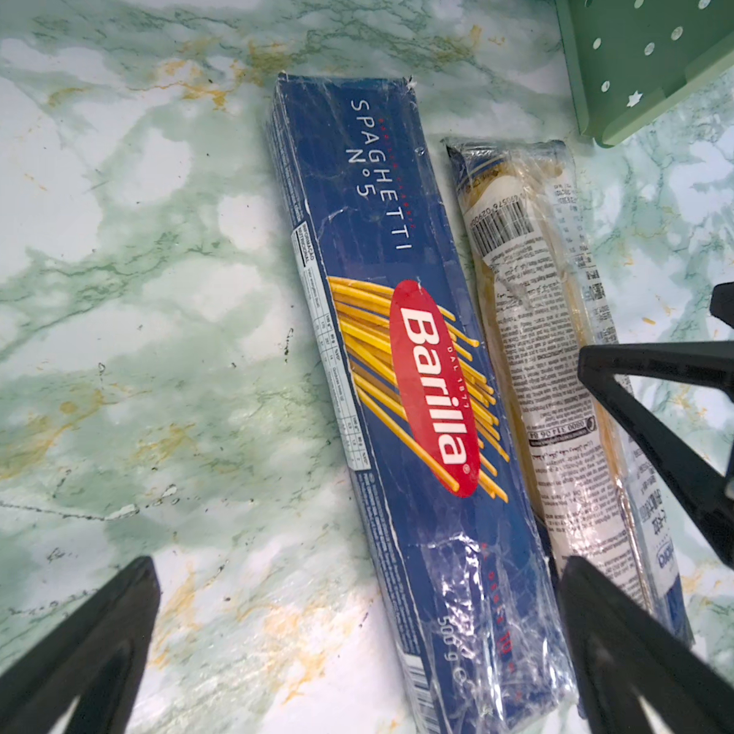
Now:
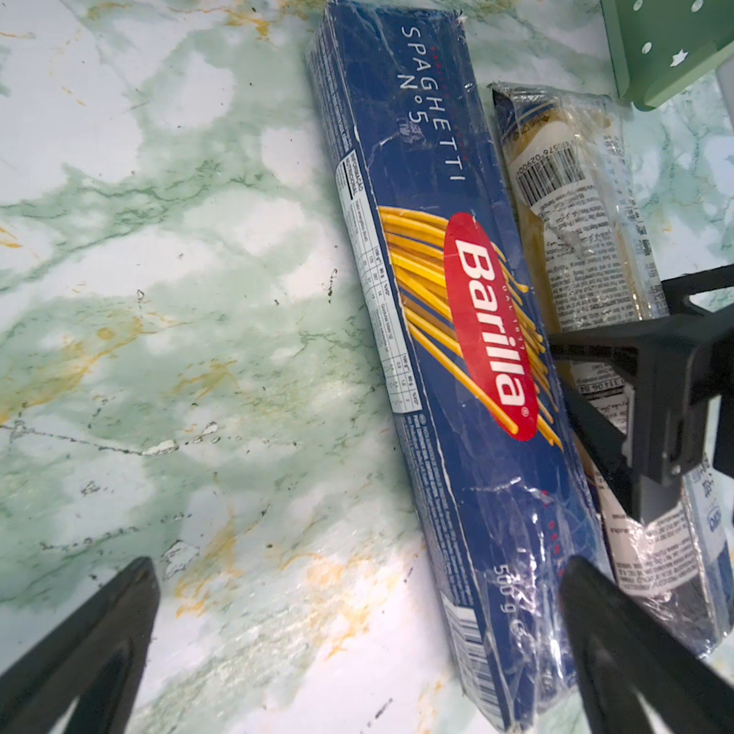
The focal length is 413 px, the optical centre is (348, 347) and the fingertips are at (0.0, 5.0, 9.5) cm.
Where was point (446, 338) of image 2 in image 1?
[391, 402]
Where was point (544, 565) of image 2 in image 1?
[483, 614]
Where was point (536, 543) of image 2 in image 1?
[476, 594]
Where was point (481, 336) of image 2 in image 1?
[425, 399]
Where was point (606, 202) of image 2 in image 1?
[555, 252]
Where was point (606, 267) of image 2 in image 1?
[553, 317]
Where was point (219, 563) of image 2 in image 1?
[179, 618]
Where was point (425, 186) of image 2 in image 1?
[372, 257]
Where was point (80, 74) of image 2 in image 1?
[41, 160]
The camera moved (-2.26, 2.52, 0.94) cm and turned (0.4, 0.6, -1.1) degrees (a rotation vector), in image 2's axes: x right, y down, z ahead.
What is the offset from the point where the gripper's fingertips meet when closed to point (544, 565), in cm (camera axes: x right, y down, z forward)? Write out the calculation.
Same point in image 1: (483, 614)
Lens distortion: small
Corrected for the turn = (483, 614) rotated by (-0.4, -0.6, 1.1) degrees = (474, 620)
Shift in x = 474 - 544 = -70 px
Pixels from centre = 474 - 348 = 126 px
Depth = (focal length · move right - pixels from centre · move ahead) / shift = (413 · (-2.26) - 126 · 0.94) / (-70) = (-933.38 - 118.44) / (-70) = -1051.82 / (-70) = 15.0 cm
Right of the camera ≈ 7.1 cm
Down from the camera ≈ 7.4 cm
From the fingertips = (right, down, depth) - fingertips = (7.1, 7.4, 15.0) - (0.0, 5.0, 9.5) = (7.1, 2.4, 5.5) cm
Is that point where the fingertips would close? no
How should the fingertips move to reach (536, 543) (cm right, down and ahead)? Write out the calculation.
Same point in image 1: (476, 594)
Lens distortion: small
Corrected for the turn = (476, 594) rotated by (-0.4, -0.6, 1.1) degrees = (467, 600)
Shift in x = 467 - 536 = -69 px
Pixels from centre = 467 - 348 = 119 px
Depth = (focal length · move right - pixels from centre · move ahead) / shift = (413 · (-2.26) - 119 · 0.94) / (-69) = (-933.38 - 111.86) / (-69) = -1045.24 / (-69) = 15.1 cm
Right of the camera ≈ 6.9 cm
Down from the camera ≈ 6.8 cm
From the fingertips = (right, down, depth) - fingertips = (6.9, 6.8, 15.1) - (0.0, 5.0, 9.5) = (6.9, 1.8, 5.6) cm
Is that point where the fingertips would close? no
